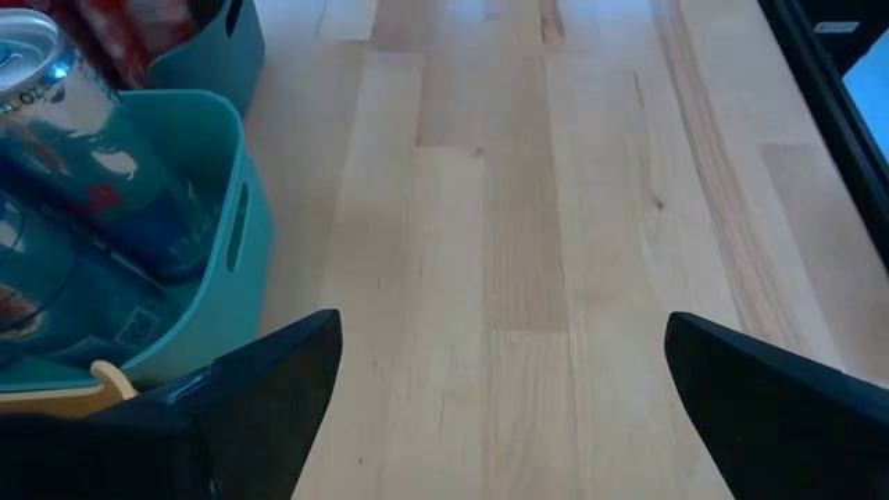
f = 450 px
If the goal is to move the gripper away from the red can @ (131, 50), is the correct sideways direction left or right?
Right.
Moving the grey soda can @ (75, 143) toward the red can @ (131, 50): up or down, as seen in the picture?
Up.
Would the grey soda can @ (75, 143) require a move to the left to line up with the stationary gripper? (yes/no)
No.
